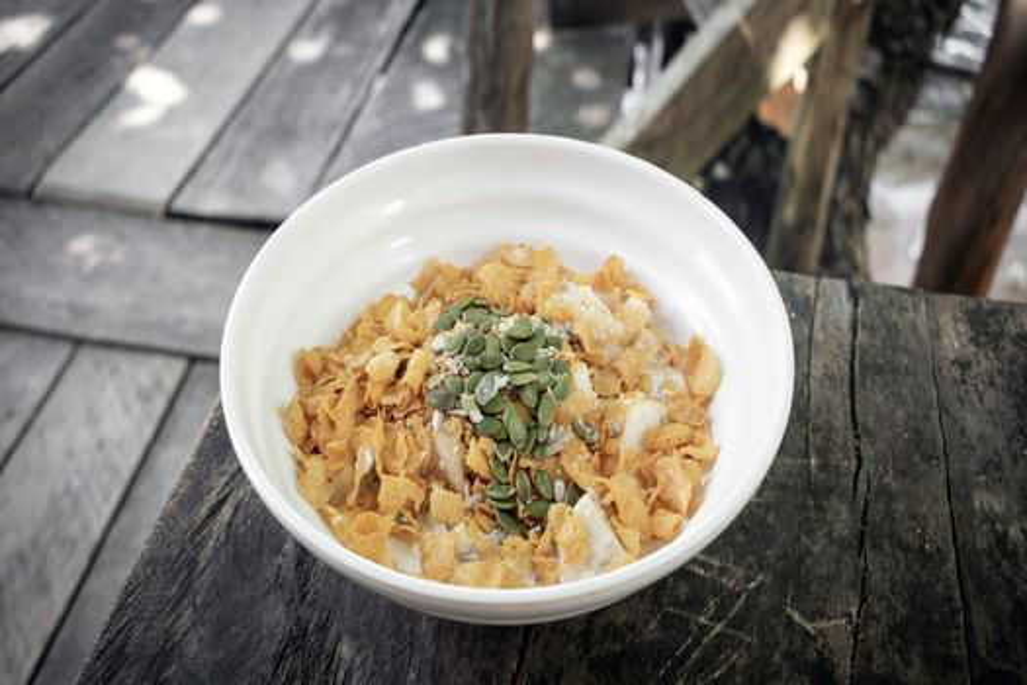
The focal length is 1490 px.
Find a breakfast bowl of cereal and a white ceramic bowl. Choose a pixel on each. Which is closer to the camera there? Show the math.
Breakfast bowl of cereal: at (507, 374), depth ≈ 42.9 cm
White ceramic bowl: at (460, 229), depth ≈ 48.9 cm
Depths: 42.9 < 48.9
Closer to the camera: breakfast bowl of cereal
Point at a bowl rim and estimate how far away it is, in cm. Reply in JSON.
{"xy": [497, 595], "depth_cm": 37.5}
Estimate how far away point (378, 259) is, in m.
0.479
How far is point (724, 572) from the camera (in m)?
0.446
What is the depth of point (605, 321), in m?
0.453
